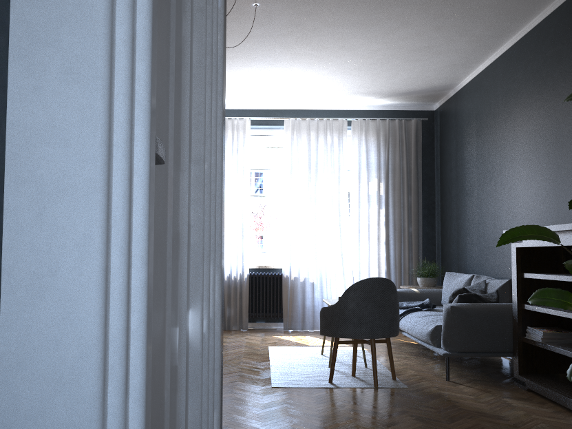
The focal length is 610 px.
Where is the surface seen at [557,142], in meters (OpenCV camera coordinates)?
(2.15, -0.57, 4.92)

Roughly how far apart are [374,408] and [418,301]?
3.06 meters

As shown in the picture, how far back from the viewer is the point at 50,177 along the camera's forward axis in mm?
462

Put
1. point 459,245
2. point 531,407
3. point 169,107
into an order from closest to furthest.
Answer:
point 169,107, point 531,407, point 459,245

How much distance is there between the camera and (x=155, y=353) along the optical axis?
1.09 meters

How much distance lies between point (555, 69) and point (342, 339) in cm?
371

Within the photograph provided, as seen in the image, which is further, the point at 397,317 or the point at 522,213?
the point at 522,213

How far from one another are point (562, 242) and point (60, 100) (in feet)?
13.1

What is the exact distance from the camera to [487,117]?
21.1 feet

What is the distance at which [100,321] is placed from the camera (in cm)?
46

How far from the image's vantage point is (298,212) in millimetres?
8014

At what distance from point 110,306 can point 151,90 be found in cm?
18

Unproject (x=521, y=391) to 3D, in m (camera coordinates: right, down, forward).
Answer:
(1.69, 1.27, 4.44)

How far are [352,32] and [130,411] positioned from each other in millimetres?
5480

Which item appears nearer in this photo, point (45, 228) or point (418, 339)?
point (45, 228)

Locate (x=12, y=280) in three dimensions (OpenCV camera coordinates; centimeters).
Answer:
(-21, 5, 46)

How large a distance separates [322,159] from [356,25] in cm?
282

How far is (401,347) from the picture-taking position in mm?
6526

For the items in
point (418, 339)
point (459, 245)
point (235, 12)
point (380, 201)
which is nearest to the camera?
point (235, 12)

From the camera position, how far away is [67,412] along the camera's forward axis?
451mm

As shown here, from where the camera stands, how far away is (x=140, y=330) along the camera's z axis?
1.59 ft

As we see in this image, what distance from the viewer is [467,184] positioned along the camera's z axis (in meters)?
7.04

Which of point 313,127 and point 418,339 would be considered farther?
point 313,127
